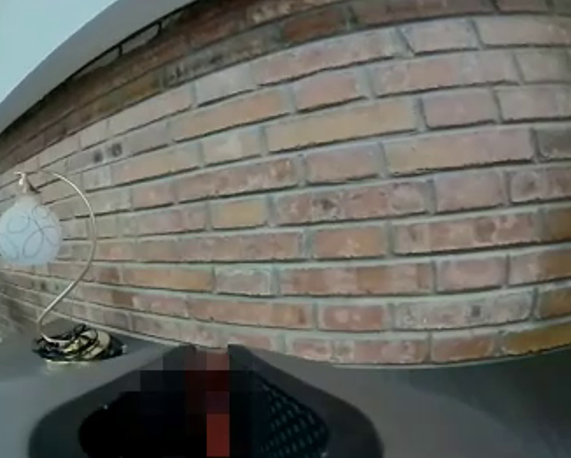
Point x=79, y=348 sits 398 millimetres from the camera.
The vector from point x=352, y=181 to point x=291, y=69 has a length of 204 millimetres.
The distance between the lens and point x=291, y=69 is 394 millimetres.
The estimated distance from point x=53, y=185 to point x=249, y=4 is 695 millimetres.
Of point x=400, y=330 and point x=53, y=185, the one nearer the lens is point x=400, y=330.
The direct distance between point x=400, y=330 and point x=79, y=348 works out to 588 millimetres.
